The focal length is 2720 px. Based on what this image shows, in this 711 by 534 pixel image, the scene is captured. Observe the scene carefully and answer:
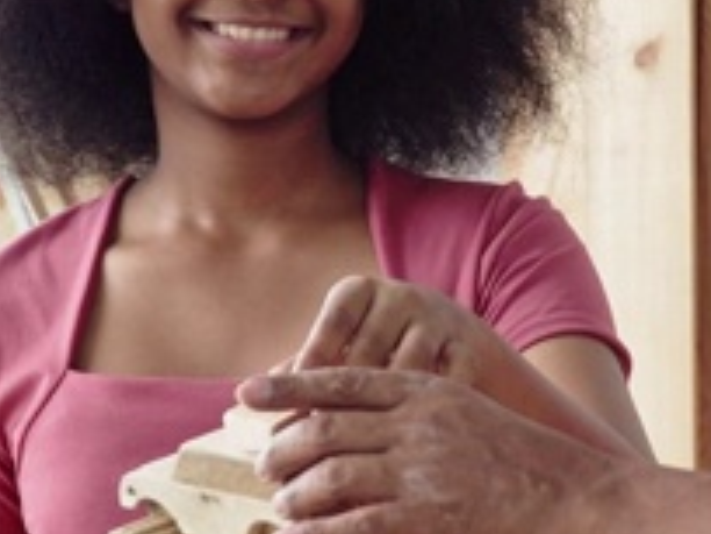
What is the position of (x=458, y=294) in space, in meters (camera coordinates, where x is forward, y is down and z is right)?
(1.85, 0.02, 0.07)

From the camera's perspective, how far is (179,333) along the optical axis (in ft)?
6.13

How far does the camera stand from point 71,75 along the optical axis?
2.11m

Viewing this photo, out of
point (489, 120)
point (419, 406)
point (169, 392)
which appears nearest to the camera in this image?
point (419, 406)

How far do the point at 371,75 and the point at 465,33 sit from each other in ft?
0.29

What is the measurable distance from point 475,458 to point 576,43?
0.97 m

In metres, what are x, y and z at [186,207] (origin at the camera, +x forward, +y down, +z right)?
(1.93, -0.04, -0.12)

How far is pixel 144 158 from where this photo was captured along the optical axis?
2133 mm

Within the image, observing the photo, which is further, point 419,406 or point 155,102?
point 155,102

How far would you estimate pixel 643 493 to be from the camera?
4.26ft

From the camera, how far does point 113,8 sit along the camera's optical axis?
2.09m

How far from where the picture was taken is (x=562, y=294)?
6.02 feet

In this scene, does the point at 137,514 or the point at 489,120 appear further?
the point at 489,120

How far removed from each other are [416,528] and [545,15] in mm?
927

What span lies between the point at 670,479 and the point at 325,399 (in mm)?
173

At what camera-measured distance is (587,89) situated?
3180mm

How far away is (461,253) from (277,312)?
13 cm

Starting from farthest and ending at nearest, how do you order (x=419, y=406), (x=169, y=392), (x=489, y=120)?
(x=489, y=120), (x=169, y=392), (x=419, y=406)

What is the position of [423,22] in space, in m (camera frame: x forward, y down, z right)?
(2.07, -0.19, 0.05)

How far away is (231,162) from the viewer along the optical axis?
191cm

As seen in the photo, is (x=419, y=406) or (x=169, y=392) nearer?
(x=419, y=406)

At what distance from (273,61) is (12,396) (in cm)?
29

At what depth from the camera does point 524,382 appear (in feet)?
5.43
